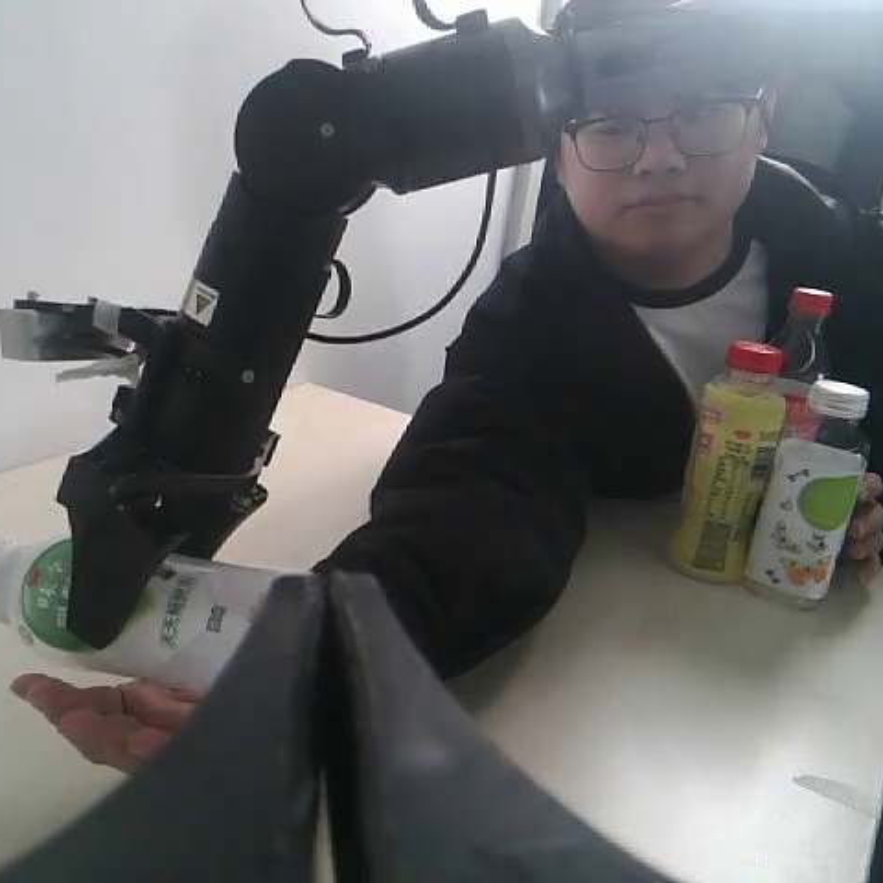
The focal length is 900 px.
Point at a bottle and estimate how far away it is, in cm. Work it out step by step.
Pixel: (742, 409)
Edges: (704, 580), (757, 345)
Span in the image = sqrt((757 - 704)^2 + (580 - 345)^2) = 241 px
Actual span: about 19.6 cm
Distance from the camera = focal length * actual span / span in the image = 900 * 19.6 / 241 = 73.2 cm
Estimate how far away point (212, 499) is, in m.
0.390
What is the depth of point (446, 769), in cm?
7.4
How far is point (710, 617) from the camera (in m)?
0.696
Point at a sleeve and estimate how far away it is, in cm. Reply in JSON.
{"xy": [471, 538], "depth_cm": 56.5}
